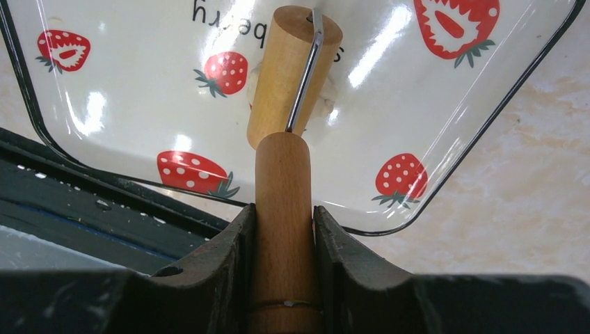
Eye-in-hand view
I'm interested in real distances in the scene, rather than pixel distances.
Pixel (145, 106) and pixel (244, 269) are 216 millimetres apart.
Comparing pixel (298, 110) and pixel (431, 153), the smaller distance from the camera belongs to pixel (298, 110).
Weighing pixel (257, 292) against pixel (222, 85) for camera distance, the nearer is pixel (257, 292).
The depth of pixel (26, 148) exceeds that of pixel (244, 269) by 215 millimetres.
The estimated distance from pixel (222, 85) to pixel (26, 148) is 225 millimetres.
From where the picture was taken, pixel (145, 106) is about 249 millimetres away.
